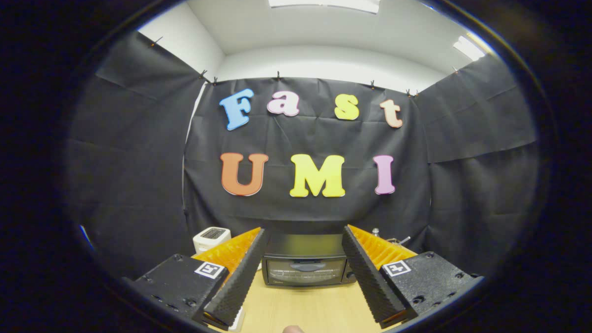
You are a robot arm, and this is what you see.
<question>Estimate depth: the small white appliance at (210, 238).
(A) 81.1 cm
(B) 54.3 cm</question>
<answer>B</answer>
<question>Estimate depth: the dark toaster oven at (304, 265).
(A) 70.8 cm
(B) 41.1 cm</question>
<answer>B</answer>
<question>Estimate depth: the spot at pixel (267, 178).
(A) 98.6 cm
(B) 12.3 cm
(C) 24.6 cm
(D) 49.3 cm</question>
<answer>A</answer>
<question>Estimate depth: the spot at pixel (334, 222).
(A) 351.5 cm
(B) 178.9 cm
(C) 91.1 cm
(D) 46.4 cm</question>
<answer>C</answer>
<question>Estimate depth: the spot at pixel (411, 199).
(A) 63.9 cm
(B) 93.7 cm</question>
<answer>B</answer>
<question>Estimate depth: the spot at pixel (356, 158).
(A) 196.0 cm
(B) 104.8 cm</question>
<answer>B</answer>
